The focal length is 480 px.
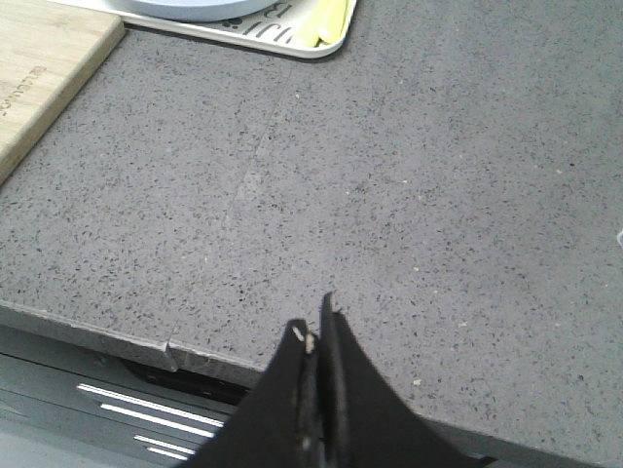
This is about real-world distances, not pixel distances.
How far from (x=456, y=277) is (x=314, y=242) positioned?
9.2 cm

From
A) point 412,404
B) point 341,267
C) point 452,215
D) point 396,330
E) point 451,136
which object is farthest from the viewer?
point 451,136

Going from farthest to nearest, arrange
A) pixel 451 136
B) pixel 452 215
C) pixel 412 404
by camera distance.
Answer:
pixel 451 136, pixel 452 215, pixel 412 404

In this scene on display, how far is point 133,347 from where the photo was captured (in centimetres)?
28.0

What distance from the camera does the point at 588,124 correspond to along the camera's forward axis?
1.302ft

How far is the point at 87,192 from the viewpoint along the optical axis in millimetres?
335

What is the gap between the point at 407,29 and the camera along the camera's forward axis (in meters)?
0.463

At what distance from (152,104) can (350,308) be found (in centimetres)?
23.1

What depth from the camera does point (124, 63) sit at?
41.5cm

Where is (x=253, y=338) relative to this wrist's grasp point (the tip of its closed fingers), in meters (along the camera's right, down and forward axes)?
(-0.034, 0.034, 0.158)

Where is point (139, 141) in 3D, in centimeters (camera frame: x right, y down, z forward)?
(-12.7, -6.1, 36.2)

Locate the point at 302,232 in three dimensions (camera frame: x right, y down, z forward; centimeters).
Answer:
(-0.4, 0.7, 31.8)

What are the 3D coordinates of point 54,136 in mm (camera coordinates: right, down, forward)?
(-192, -65, 365)

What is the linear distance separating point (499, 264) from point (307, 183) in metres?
0.140

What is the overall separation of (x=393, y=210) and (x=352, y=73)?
0.149 m

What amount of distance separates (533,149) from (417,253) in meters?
0.145

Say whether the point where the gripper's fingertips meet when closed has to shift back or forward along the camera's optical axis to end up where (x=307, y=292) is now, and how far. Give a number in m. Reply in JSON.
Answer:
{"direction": "forward", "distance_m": 0.176}

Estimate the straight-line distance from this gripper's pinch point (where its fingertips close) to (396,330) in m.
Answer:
0.175

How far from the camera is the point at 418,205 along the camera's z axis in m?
0.336

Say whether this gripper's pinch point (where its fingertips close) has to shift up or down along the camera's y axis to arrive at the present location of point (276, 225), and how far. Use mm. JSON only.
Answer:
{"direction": "up", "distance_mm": 30}

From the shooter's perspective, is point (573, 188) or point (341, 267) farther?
point (573, 188)

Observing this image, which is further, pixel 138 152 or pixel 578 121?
pixel 578 121

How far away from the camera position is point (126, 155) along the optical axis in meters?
0.354

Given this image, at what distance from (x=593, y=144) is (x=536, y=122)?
45mm

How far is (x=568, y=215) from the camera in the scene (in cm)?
33.9

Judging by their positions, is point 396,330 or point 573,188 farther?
point 573,188

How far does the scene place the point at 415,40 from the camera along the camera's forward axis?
17.83 inches
